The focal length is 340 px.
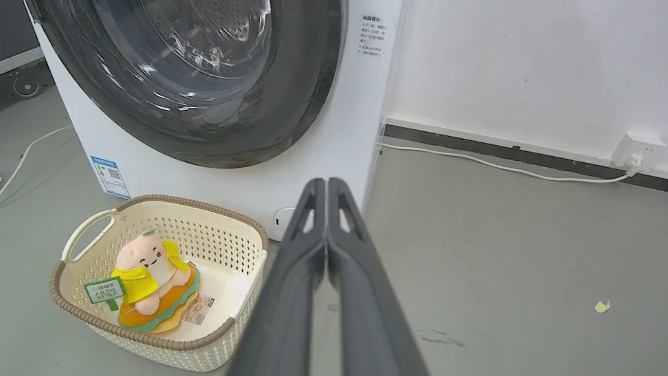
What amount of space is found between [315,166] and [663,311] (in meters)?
0.763

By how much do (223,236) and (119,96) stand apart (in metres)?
0.299

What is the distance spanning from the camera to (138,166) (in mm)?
673

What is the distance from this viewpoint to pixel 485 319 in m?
0.660

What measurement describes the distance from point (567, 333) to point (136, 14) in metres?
0.943

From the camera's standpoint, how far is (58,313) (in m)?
0.587

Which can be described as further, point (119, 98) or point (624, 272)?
point (624, 272)

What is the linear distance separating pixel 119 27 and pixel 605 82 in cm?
108.6

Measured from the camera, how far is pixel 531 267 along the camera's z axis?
0.756 meters

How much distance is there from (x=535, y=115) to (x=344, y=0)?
794 millimetres

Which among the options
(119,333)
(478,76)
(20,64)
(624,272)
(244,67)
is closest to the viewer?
(119,333)

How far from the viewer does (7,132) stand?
98.5cm

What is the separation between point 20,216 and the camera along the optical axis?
0.741 metres

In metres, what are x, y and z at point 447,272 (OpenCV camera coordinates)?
(0.237, 0.177, 0.731)

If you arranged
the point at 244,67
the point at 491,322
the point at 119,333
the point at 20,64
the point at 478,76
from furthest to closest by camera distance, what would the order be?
the point at 20,64, the point at 478,76, the point at 491,322, the point at 244,67, the point at 119,333

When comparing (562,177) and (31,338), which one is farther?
(562,177)

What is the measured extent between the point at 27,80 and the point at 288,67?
4.269ft

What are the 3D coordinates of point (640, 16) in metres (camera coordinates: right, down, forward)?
(0.695, -0.386, 0.741)

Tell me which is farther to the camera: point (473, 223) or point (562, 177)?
point (562, 177)

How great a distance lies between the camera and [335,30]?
0.364 meters

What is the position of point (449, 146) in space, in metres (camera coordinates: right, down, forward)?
(0.357, -0.130, 1.059)

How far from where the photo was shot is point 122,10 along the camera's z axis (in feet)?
1.653

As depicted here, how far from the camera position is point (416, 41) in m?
0.891
